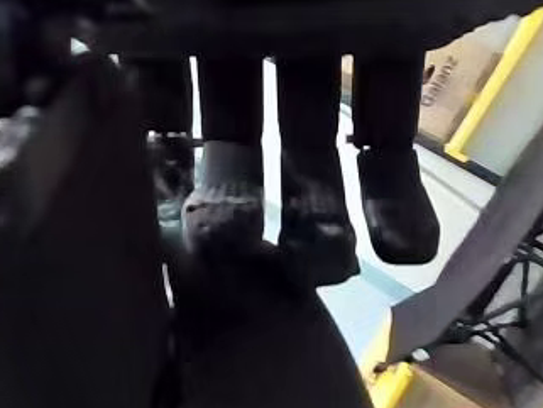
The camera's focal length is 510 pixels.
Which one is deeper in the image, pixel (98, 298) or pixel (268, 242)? Pixel (268, 242).
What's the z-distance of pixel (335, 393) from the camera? 0.084 meters.
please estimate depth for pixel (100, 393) 0.060 meters.
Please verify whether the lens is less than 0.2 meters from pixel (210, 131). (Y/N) Y.
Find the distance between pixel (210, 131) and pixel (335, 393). 0.064 meters.
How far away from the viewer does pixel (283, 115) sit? 0.123 meters.
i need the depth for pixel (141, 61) 0.107 meters.
